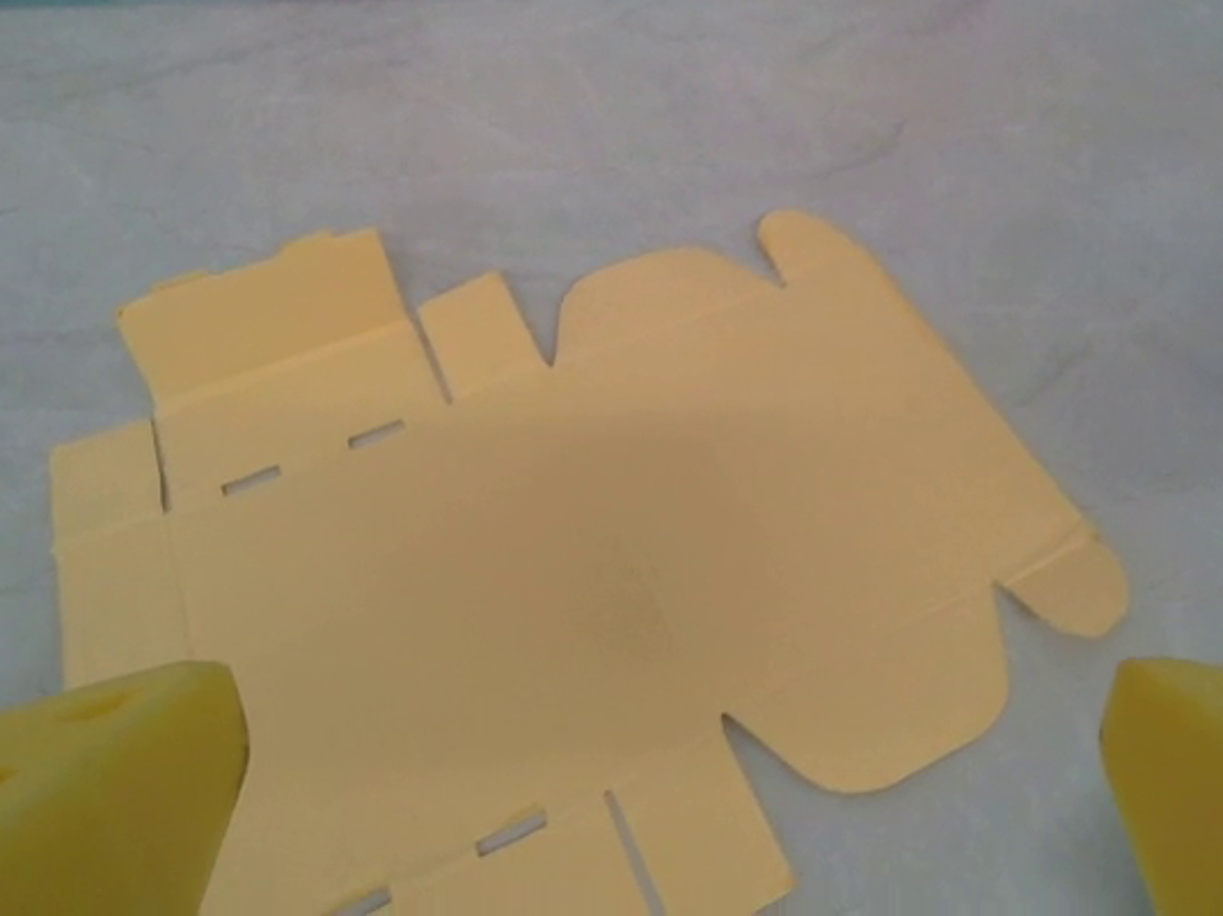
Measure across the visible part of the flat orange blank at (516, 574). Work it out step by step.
Real size ≈ 34.8 cm
Endpoints: (59, 597), (1109, 546)
Size in the image = √((1109 - 59)² + (597 - 546)²) = 1051 px
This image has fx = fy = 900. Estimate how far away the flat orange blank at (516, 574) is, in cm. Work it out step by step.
Distance = focal length × real size / size in the image = 900 × 34.8 / 1051 = 29.8 cm
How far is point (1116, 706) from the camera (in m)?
0.092
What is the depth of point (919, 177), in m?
0.406
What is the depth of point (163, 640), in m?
0.282
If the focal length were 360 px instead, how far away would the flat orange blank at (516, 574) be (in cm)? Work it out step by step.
Distance = focal length × real size / size in the image = 360 × 34.8 / 1051 = 11.9 cm
